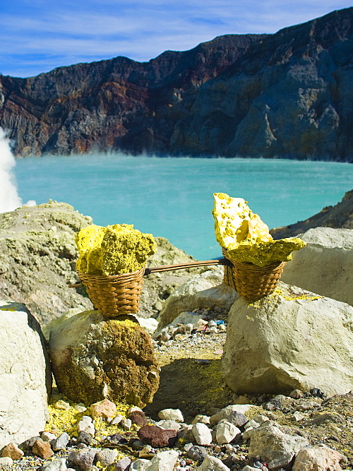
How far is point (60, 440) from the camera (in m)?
2.191
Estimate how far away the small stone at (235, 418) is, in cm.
224.4
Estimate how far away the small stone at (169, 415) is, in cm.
241.6
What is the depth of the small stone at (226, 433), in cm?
213.1
